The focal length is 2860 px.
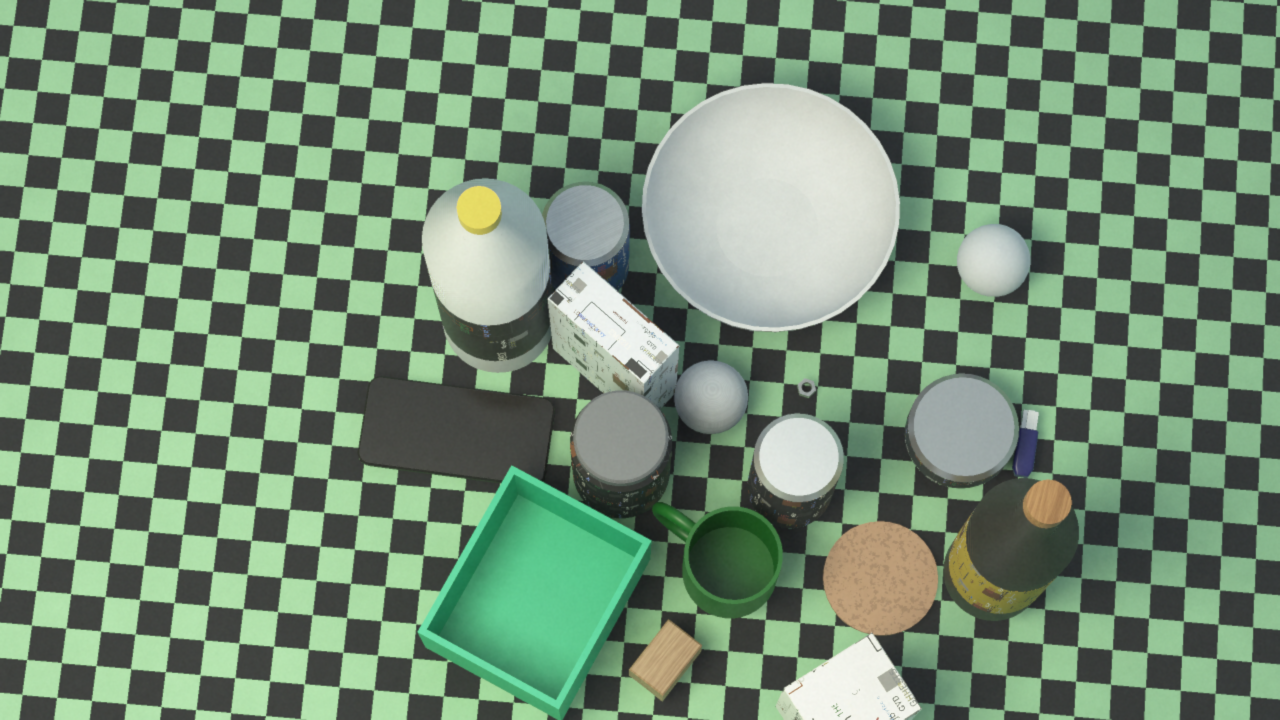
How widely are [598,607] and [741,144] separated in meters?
0.383

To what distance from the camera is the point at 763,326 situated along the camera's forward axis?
219.3 centimetres

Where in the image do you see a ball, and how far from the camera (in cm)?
(993, 260), 219.5 cm

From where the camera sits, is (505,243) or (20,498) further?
(20,498)

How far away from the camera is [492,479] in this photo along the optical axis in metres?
2.203

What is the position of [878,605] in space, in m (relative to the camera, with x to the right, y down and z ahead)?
(0.182, 0.188, 2.186)

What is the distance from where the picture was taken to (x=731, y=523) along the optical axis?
7.160ft

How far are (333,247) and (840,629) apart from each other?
497 millimetres

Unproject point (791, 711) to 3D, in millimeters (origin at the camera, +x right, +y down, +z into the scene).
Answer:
(111, 257, 2093)

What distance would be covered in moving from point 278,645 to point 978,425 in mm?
560

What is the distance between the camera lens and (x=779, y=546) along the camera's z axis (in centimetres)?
212.1

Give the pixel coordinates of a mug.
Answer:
[726, 558]

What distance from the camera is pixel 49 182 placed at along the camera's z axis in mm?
2264

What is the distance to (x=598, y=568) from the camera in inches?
86.31

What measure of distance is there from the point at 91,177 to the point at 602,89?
411 mm

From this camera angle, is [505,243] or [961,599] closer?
[505,243]

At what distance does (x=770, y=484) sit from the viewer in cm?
208.7

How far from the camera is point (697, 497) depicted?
2.208 meters
